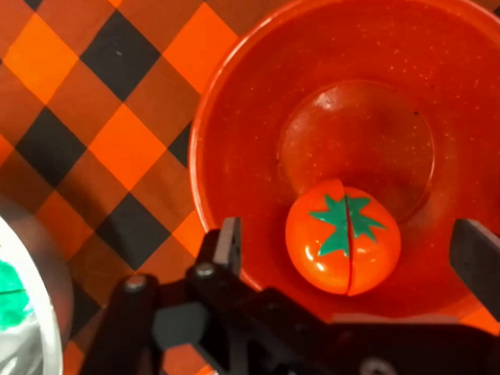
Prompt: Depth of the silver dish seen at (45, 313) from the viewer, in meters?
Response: 0.192

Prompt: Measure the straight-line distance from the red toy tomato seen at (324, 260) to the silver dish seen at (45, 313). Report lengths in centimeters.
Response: 14.2

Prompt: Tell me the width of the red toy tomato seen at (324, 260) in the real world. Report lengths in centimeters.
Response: 6.0

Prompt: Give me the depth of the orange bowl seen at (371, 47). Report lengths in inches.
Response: 7.8

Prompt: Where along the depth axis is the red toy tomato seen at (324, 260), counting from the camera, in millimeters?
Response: 187

